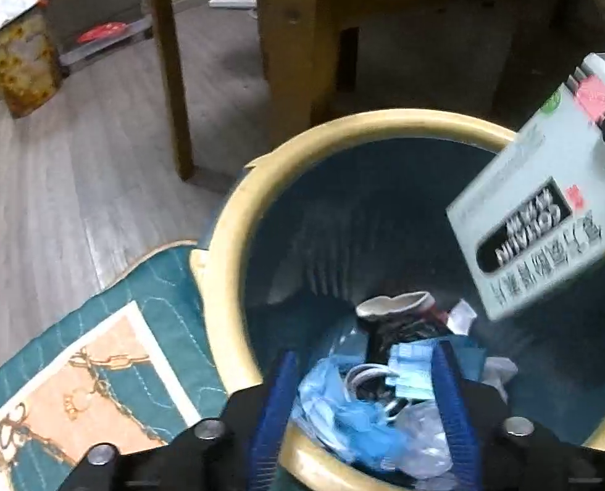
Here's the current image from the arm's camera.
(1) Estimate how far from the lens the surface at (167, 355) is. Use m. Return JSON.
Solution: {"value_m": 0.185}
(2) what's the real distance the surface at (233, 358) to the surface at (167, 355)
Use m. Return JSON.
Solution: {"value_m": 0.053}
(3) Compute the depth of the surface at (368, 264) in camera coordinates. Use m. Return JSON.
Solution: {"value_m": 0.356}
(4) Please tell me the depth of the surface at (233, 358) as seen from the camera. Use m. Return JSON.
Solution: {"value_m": 0.153}
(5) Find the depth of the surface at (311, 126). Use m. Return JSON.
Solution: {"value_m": 0.252}
